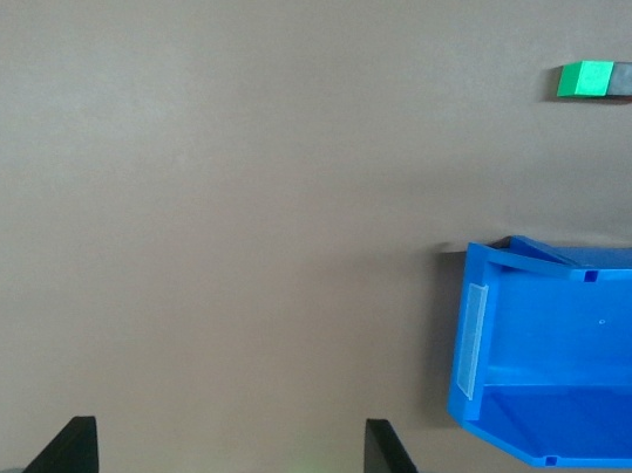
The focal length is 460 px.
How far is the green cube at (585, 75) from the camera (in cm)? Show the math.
Actual size: about 3.8 cm
Endpoints: (585, 60), (585, 96)
Size in the image = 96 - 60 = 36 px
Depth = focal length * actual size / size in the image = 460 * 3.8 / 36 = 48.6 cm
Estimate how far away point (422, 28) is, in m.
0.517
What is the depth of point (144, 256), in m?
0.607
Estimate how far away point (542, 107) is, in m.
0.534
